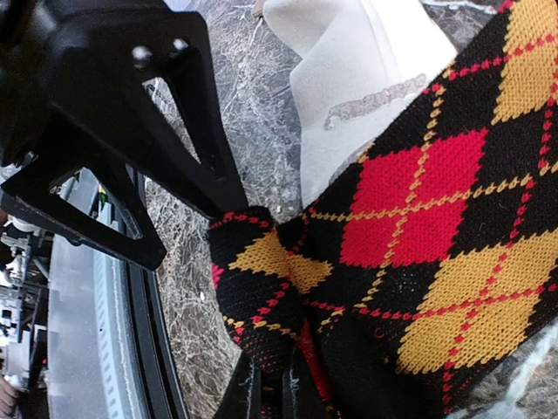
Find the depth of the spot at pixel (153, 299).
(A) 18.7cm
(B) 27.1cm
A
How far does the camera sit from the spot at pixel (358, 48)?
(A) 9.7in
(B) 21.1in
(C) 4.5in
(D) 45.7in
C
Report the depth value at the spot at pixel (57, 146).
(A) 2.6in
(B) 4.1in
B
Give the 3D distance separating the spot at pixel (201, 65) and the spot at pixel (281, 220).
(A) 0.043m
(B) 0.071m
B
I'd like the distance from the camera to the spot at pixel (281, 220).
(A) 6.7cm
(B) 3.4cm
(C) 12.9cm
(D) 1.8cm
C
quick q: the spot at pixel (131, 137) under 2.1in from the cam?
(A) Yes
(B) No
B
